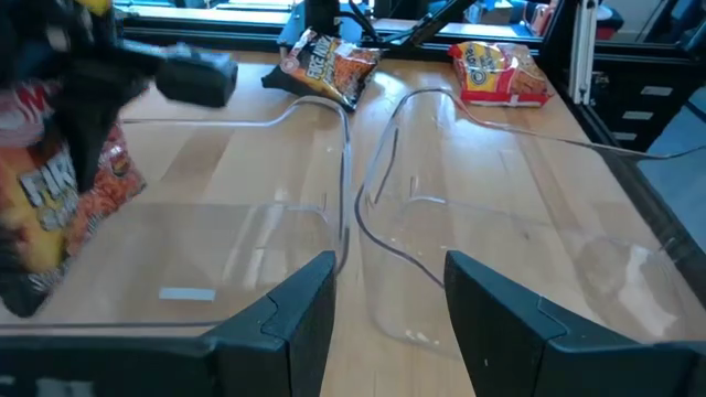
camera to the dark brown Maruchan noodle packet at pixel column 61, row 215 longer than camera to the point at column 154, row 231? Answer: No
